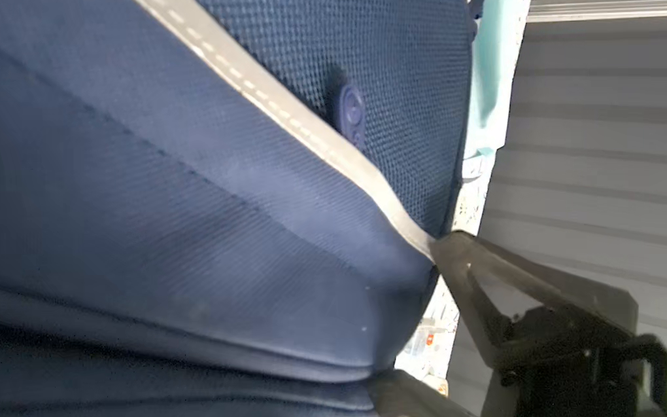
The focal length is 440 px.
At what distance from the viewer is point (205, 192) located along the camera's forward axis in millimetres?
76

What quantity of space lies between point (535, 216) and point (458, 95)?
0.639 meters

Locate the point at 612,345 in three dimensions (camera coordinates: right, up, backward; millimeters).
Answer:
(114, -53, -174)

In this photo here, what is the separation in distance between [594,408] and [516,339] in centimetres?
3.9

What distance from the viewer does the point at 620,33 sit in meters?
0.740

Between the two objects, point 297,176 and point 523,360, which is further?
point 523,360

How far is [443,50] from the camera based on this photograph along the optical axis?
16.3cm

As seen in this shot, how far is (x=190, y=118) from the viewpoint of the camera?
70mm

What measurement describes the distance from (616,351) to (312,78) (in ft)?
0.536

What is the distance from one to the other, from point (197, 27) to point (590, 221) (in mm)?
771

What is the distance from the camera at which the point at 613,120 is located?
0.717 m

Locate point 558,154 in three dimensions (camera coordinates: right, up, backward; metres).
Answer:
(0.376, 0.081, -0.749)

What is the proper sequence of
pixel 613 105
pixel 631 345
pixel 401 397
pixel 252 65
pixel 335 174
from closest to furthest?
pixel 252 65 < pixel 335 174 < pixel 401 397 < pixel 631 345 < pixel 613 105

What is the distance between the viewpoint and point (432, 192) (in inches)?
6.81

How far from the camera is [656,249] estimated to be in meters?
0.654

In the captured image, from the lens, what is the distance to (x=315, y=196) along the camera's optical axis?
0.321 ft

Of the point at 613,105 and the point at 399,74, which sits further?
the point at 613,105

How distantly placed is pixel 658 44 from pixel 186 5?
2.793 feet

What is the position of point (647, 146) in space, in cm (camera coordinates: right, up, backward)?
(48.1, 8.5, -68.8)

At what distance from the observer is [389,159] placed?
0.136 meters

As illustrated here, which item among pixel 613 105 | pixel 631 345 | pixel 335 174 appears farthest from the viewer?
pixel 613 105

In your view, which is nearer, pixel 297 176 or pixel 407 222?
pixel 297 176

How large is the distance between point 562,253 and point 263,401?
0.728 m
